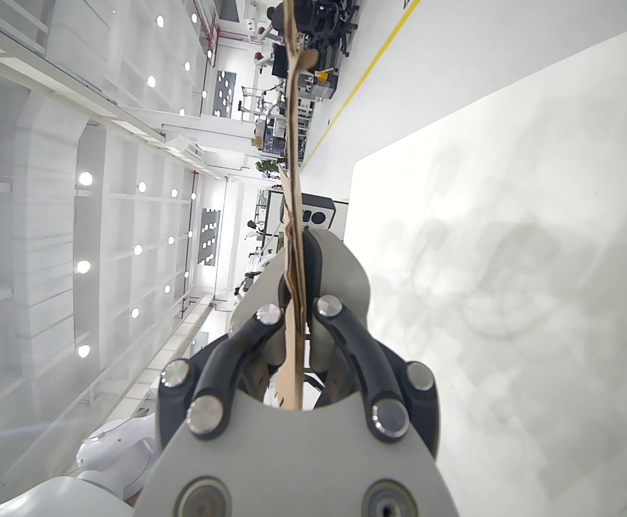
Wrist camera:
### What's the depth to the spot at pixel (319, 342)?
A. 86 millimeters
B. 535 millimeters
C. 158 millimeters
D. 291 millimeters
A.

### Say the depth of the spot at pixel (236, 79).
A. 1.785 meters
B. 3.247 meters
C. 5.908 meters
C.

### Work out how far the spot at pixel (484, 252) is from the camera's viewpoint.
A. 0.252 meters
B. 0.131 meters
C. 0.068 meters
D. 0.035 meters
A.

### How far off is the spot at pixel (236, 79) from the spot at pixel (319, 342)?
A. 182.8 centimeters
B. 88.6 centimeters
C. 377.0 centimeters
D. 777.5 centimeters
D.

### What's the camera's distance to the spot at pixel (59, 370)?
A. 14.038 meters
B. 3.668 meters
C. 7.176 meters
B.

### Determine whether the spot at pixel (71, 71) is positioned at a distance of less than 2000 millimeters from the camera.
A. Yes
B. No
B.

